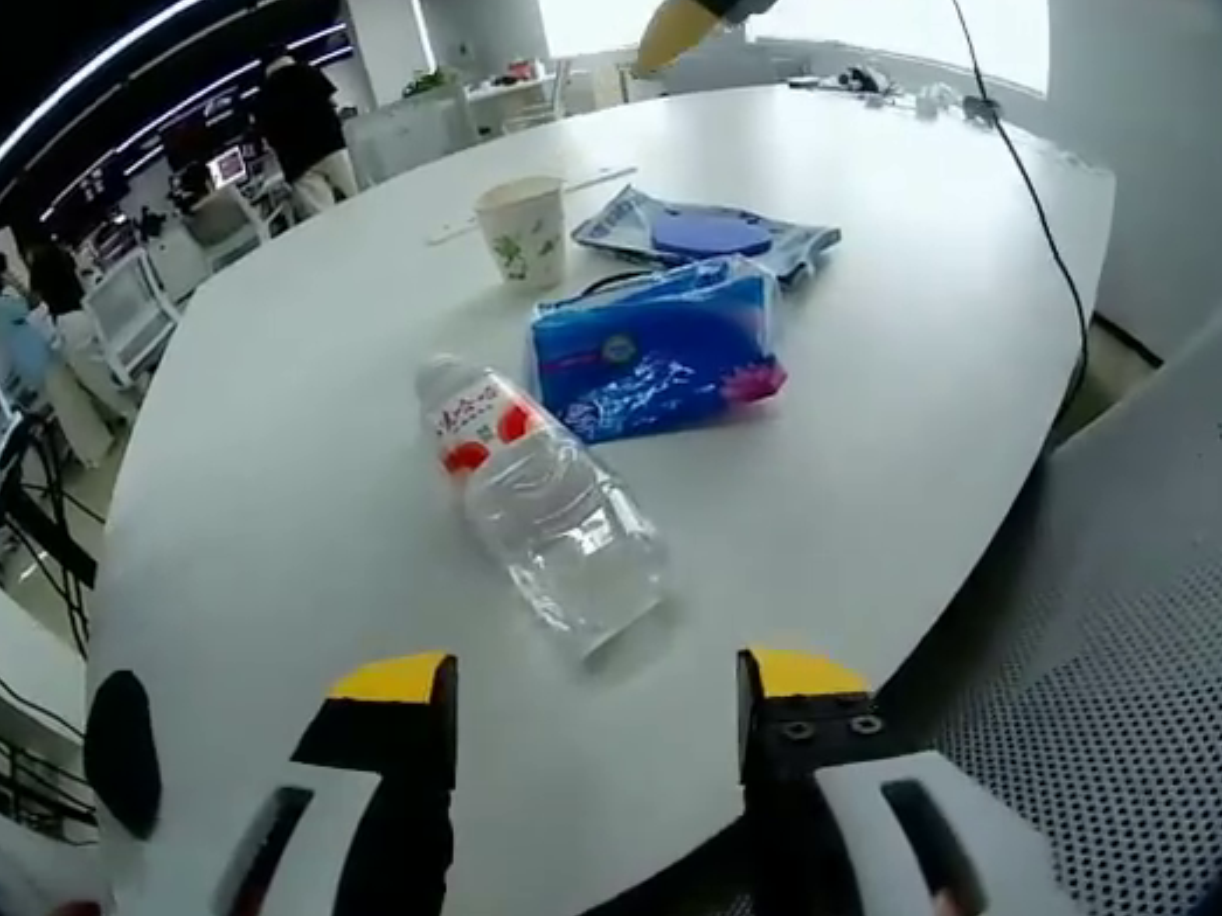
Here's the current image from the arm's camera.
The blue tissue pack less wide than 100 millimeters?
no

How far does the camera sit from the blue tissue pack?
262 millimeters

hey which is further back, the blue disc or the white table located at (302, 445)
the blue disc

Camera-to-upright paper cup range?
343 millimeters

